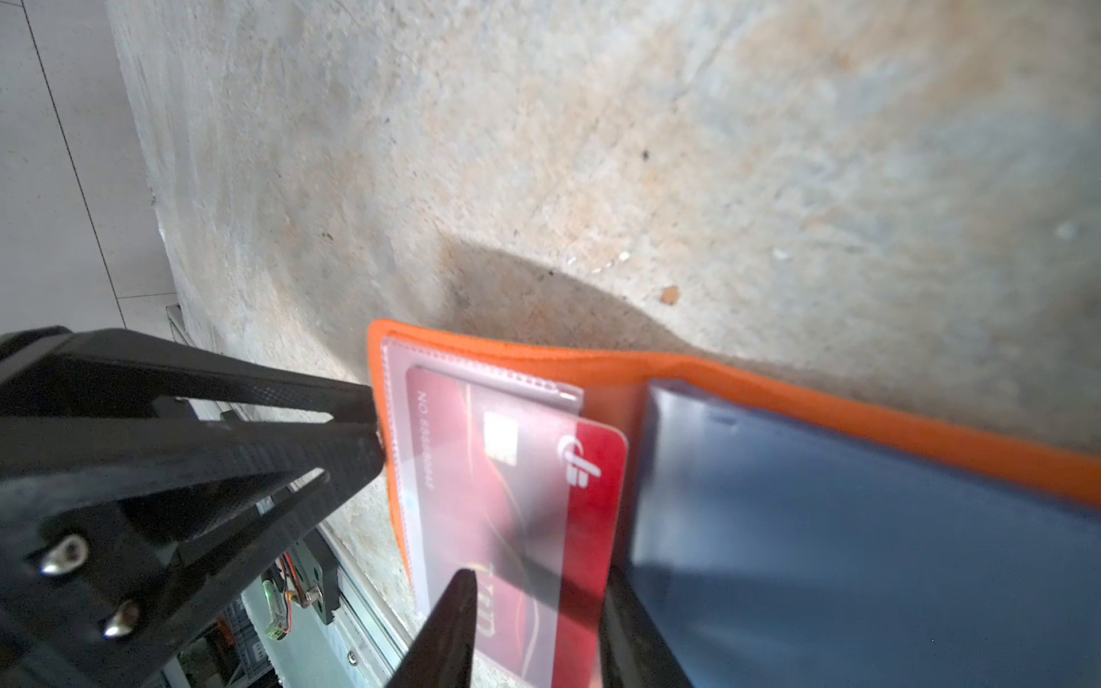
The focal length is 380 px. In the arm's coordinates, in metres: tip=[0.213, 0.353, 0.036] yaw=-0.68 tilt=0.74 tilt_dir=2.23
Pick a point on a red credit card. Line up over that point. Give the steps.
Red credit card: at (595, 470)
Where the gripper would land: (527, 591)
Error right in the image ~ 0.017 m
Error up in the image ~ 0.037 m
Image right, in the arm's axes = (cos(yaw), sin(yaw)) = (cos(-0.68), sin(-0.68)) = (0.778, -0.629)
Image up, in the arm's axes = (-sin(yaw), cos(yaw)) = (0.629, 0.778)
Move = error right * image right + error up * image up = 0.017 * (0.778, -0.629) + 0.037 * (0.629, 0.778) = (0.036, 0.018) m
Goal = tip + move = (0.213, 0.353) + (0.036, 0.018) = (0.249, 0.371) m
Length of the move = sqrt(0.036**2 + 0.018**2) = 0.040 m
Lined up before moving (within 0.02 m)? 0.040 >= 0.02, so no
